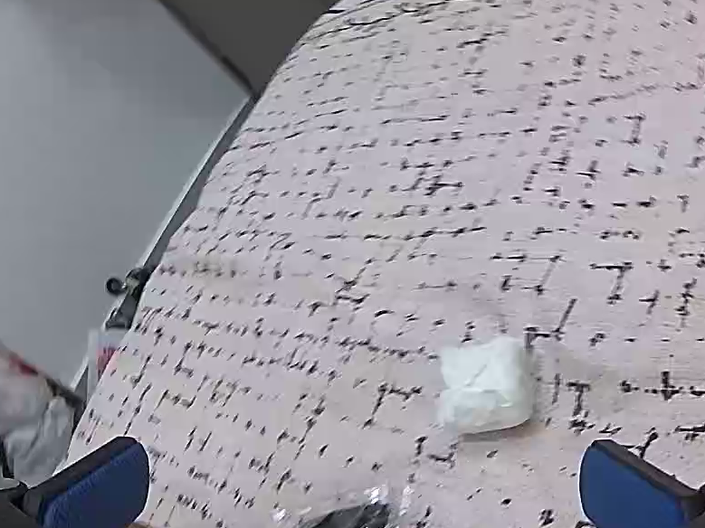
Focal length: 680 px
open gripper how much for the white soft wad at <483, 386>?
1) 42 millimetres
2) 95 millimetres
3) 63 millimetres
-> 1
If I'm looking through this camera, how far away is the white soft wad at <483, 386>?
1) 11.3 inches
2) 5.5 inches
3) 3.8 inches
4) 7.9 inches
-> 1
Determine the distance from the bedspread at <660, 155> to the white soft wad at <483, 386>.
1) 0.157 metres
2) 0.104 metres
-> 1
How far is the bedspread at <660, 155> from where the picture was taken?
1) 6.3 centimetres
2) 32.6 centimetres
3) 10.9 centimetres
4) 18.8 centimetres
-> 2
